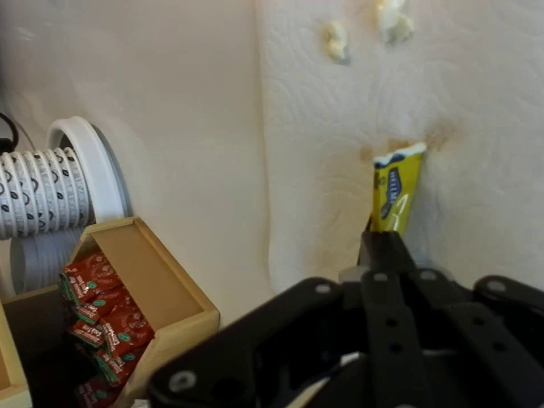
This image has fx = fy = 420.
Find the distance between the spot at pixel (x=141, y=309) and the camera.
Approx. 34.1 centimetres
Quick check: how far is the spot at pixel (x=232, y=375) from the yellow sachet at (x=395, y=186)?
Approx. 9.8 centimetres
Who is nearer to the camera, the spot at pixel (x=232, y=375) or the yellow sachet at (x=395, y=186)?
The spot at pixel (x=232, y=375)
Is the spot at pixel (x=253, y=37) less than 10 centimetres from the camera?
No
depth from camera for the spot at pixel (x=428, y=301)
Approx. 11.1 centimetres
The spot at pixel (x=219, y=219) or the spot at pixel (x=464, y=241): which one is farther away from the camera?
The spot at pixel (x=219, y=219)
